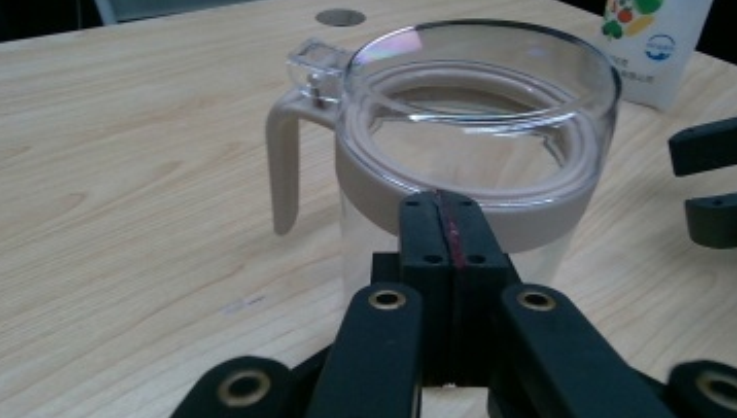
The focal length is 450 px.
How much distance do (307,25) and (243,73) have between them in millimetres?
107

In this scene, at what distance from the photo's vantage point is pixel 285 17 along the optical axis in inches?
17.13

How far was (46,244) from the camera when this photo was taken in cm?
21.7

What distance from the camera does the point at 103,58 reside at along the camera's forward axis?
359 mm

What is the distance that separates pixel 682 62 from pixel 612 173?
0.111 meters

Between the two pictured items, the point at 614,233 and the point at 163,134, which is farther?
the point at 163,134

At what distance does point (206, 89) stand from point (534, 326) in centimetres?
31.7

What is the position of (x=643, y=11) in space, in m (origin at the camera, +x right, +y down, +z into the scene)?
(0.190, -0.136, 0.295)

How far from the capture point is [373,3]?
473 mm

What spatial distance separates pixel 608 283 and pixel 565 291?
0.023m

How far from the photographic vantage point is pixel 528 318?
66mm

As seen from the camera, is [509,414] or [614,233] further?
[614,233]

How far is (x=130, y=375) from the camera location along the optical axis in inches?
6.70

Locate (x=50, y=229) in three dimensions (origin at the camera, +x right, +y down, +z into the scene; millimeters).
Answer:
(-154, 10, 224)

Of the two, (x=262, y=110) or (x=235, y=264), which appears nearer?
(x=235, y=264)

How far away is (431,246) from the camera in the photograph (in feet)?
0.283

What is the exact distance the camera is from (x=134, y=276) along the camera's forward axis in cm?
20.4

